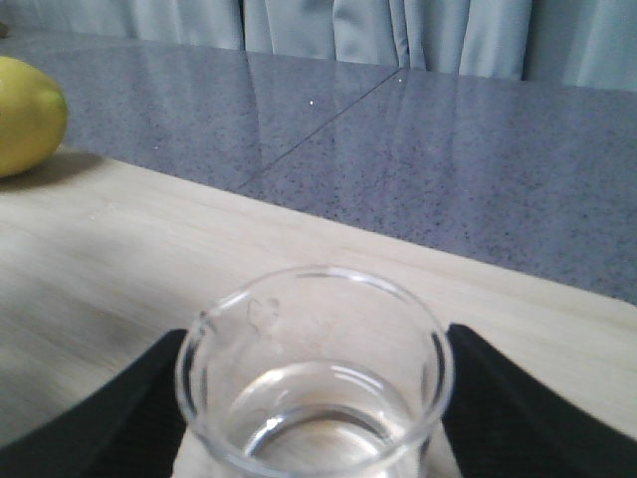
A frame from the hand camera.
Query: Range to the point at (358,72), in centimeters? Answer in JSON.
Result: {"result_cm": 52.0}
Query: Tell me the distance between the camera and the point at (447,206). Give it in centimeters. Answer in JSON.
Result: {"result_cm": 28.0}
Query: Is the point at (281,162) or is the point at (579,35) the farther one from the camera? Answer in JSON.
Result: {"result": "point at (579,35)"}
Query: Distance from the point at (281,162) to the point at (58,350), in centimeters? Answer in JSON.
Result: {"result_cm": 19.9}
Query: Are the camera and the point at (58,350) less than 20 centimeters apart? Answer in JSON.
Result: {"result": true}
